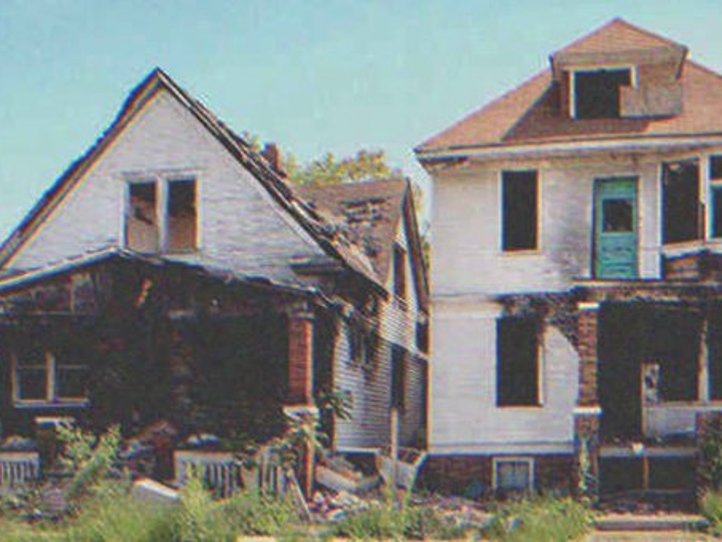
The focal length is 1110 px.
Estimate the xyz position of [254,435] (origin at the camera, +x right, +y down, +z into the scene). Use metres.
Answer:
(-1.83, 2.83, 19.04)

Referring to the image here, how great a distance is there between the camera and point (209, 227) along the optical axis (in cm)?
2249

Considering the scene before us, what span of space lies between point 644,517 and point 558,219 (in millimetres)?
6298

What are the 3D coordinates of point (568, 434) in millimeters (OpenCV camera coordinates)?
(3852, 3037, 20491)

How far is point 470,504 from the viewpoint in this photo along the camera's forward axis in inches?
731

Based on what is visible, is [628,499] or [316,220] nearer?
[628,499]

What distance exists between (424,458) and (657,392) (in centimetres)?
449

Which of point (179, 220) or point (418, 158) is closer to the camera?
point (418, 158)

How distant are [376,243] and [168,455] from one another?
27.8ft

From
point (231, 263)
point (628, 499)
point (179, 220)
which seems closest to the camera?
point (628, 499)

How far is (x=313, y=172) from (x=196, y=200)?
24165 mm

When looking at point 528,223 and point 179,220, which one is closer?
point 528,223

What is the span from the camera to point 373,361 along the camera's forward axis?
81.8 ft

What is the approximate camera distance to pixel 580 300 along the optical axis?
1896cm

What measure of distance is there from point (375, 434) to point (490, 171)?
6.72m

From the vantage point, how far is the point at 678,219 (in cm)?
2039

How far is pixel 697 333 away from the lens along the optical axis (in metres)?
20.1

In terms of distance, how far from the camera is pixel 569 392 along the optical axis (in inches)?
806

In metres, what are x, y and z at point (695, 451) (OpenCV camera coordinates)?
(5.59, 3.02, 18.36)

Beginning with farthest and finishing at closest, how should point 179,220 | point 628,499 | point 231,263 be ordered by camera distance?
point 179,220 > point 231,263 > point 628,499

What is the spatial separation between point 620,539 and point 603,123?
8.66 m

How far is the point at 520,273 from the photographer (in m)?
20.8

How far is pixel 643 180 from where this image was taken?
20449 millimetres
